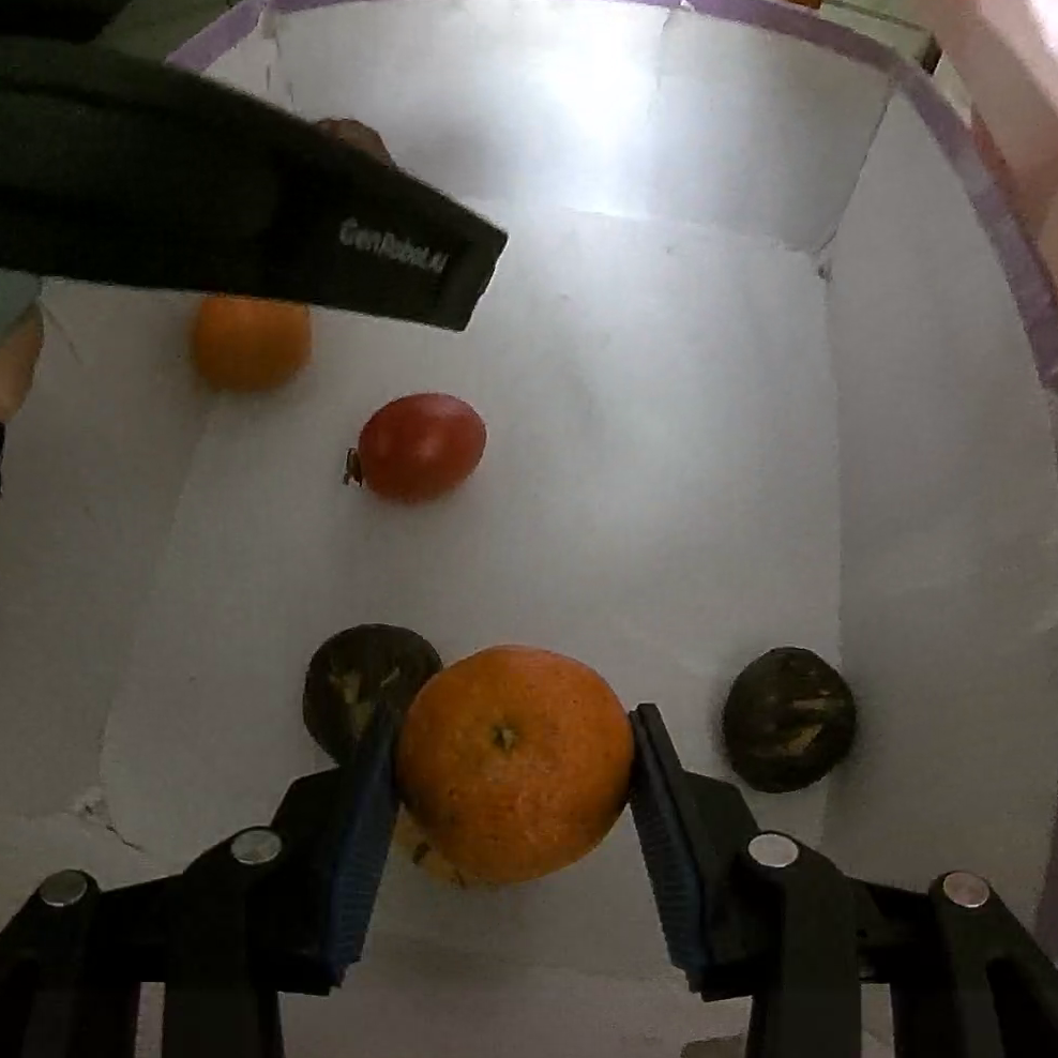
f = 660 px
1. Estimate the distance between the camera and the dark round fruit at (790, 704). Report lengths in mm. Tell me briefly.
Roughly 169 mm from the viewpoint.
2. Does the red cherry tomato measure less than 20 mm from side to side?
nope
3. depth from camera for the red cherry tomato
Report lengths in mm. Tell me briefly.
About 191 mm.
